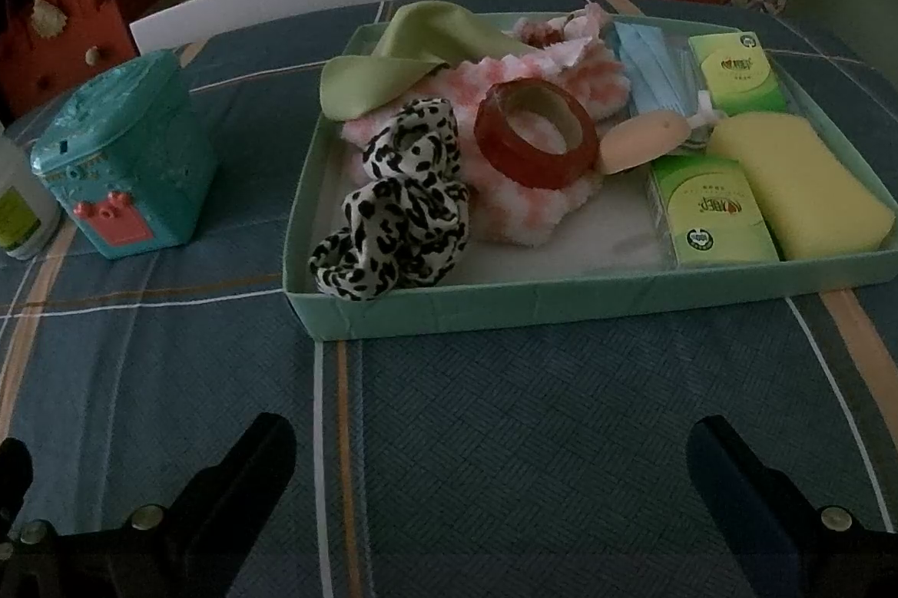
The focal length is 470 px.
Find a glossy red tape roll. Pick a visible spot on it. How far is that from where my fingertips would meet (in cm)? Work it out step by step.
Where the fingertips would meet: pixel (490, 408), depth ≈ 12.9 cm
Glossy red tape roll: pixel (527, 165), depth ≈ 18.2 cm
Forward = object depth − fingertip depth = 18.2 − 12.9 = 5.3 cm
Right of the fingertips ≈ 1.5 cm
Down from the fingertips ≈ -8.1 cm
Total distance = √(forward² + right² + down²) = √(5.3² + 1.5² + (-8.1)²) = 9.8 cm
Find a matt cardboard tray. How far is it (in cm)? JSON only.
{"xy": [604, 262], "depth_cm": 19.2}
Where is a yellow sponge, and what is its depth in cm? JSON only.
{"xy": [817, 210], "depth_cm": 17.2}
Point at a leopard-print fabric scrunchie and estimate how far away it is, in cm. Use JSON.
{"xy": [403, 234], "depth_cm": 14.5}
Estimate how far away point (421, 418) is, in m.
0.154
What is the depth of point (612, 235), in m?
0.201
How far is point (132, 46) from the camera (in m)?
0.419
